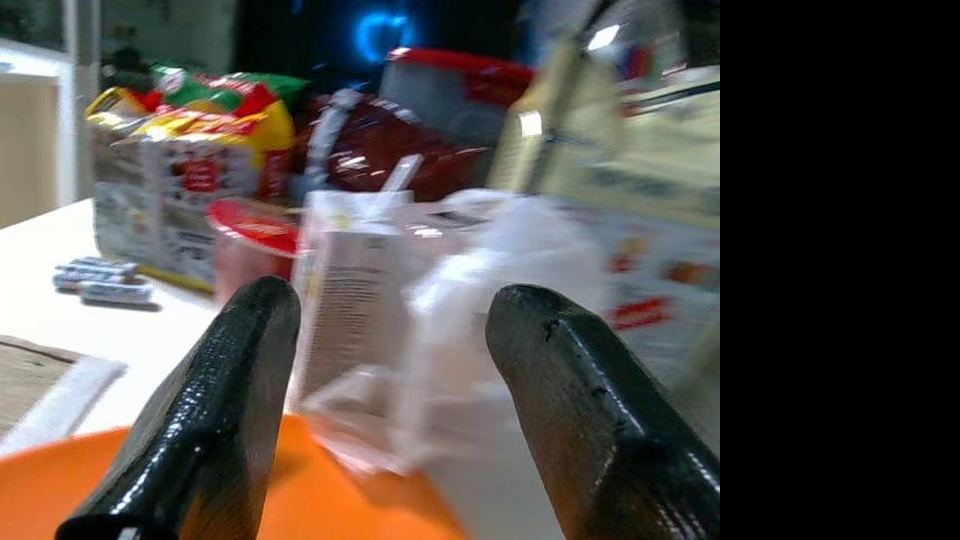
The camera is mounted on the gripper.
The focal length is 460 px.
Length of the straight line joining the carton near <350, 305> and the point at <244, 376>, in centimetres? Looks like 14.3cm.
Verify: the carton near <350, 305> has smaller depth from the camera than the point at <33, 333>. Yes.
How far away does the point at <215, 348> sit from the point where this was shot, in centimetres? Estimated at 6.7cm.
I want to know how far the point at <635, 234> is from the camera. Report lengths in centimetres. Its depth is about 24.9cm.
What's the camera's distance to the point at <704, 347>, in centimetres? Approximately 27.6cm.
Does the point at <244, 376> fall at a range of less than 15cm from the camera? Yes.
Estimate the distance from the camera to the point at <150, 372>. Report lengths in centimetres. I'd estimate 25.7cm.
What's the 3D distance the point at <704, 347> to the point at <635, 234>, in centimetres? Around 9.2cm.
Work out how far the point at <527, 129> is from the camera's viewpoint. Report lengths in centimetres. Its depth is about 26.5cm.
